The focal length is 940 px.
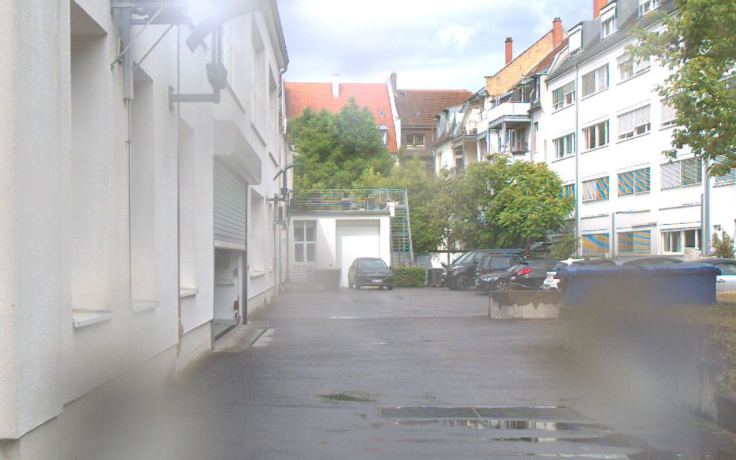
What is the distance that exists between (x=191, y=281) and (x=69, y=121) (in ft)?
24.0

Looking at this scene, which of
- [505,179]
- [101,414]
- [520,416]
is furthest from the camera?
[505,179]

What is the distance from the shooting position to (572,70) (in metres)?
59.7

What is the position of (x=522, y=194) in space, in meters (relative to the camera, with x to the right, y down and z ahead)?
(9.37, -2.02, 57.96)

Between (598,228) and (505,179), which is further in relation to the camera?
(505,179)

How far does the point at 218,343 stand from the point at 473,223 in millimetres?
42902

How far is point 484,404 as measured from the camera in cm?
1053

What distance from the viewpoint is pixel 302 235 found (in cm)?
5201

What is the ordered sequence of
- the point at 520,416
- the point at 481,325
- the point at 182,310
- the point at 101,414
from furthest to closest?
the point at 481,325, the point at 182,310, the point at 520,416, the point at 101,414

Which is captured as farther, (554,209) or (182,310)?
(554,209)

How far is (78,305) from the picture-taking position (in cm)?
777

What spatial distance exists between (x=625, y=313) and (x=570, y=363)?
1.18m

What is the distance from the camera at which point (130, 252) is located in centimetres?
843

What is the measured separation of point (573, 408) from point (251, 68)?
18.1 metres

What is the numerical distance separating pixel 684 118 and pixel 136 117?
747cm

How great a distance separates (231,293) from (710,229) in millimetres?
27647

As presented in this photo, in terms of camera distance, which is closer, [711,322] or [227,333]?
[711,322]

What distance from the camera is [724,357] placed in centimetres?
983

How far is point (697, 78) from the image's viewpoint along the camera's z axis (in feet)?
36.6

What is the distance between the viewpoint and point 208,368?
44.1ft

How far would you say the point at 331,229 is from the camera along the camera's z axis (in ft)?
170

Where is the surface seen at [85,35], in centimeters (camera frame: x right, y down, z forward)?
(-239, -157, 785)

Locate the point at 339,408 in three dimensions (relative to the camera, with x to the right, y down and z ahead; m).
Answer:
(-0.31, 1.87, 10.29)
